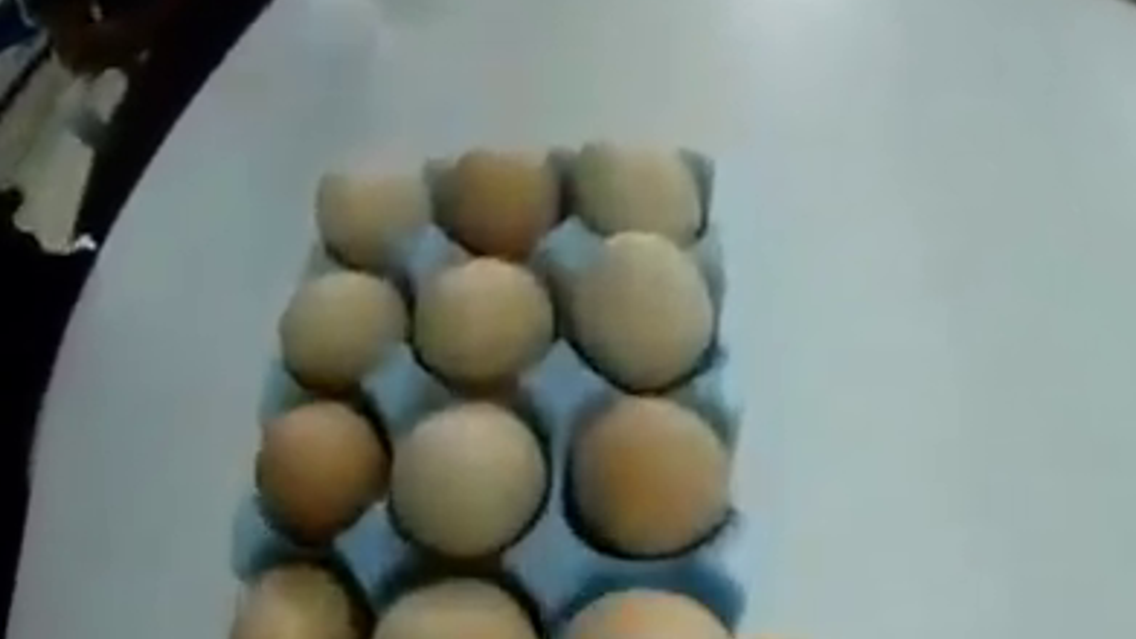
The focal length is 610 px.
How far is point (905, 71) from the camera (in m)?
0.324
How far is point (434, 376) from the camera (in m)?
0.183
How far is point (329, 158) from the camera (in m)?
0.274
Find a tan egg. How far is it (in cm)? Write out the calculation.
Position in the image: (649, 466)
Opposite edges: (570, 477), (727, 477)
Span in the image = 727 − 570 = 157 px
Real span ≈ 4.3 cm
Distance from the camera = focal length × real span ÷ span in the image = 610 × 4.3 ÷ 157 = 16.7 cm
